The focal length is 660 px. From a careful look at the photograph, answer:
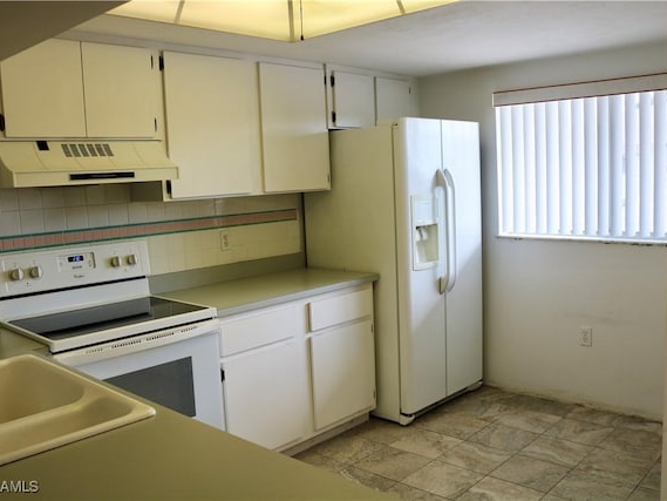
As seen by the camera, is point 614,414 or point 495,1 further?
point 614,414

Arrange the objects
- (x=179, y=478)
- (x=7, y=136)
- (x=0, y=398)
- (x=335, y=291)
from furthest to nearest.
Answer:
(x=335, y=291), (x=7, y=136), (x=0, y=398), (x=179, y=478)

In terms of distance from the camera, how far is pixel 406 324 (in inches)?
145

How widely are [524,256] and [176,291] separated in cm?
214

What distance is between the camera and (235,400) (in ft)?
10.1

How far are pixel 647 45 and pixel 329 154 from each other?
5.94ft

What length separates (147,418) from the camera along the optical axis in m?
1.43

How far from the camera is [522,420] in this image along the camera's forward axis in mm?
3794

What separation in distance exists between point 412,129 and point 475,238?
0.92 m

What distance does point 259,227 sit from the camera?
3.87 meters

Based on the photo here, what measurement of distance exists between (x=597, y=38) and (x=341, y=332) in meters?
1.99

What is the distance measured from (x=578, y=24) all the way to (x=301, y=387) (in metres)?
2.18

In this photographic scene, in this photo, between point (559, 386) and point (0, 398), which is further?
point (559, 386)

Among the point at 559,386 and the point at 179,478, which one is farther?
the point at 559,386

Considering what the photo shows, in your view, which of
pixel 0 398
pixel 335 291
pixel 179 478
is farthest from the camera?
pixel 335 291

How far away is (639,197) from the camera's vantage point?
3.64 metres

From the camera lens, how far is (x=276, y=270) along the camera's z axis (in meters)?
3.95

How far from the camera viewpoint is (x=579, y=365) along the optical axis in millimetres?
4001

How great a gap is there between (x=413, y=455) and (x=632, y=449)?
1.11 meters

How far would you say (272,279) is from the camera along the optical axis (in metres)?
3.68

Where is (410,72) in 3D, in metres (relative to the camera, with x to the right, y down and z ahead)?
(0.49, -1.13, 4.20)

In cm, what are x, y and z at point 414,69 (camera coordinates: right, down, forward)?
(50, -112, 411)

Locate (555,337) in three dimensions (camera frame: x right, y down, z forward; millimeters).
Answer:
(1363, 534, 4075)
